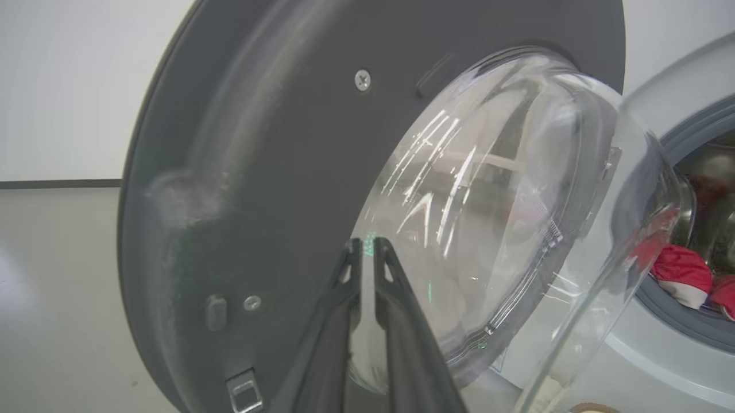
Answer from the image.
Input: What is the direct line distance between the point at (649, 89) and the point at (661, 28)? Use cm. Return JSON.
Output: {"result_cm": 6.5}
Input: By what amount is the point at (625, 352) deeper than the point at (649, 89)? Use cm. Return JSON.
Output: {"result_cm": 10.6}
Input: If you measured from the camera, would the point at (108, 392) or the point at (661, 28) be closer? Return JSON.
Output: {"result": "point at (661, 28)"}
Input: The point at (637, 342) — depth? Use cm. Return JSON.
Output: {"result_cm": 39.8}
Input: What depth would a depth sensor at the camera report for the point at (637, 378)? Use cm. Return JSON.
Output: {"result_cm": 40.2}
Input: Compute the depth of the point at (647, 361) in camera coordinates. Use cm. Return JSON.
Output: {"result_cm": 39.4}
Input: Straight-line distance, the point at (108, 392) to the point at (637, 378)? Use cm. Return JSON.
Output: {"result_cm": 89.8}
Input: Please give distance of the point at (647, 361) from the point at (625, 352). Use cm. Return JSON.
Output: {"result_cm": 2.9}
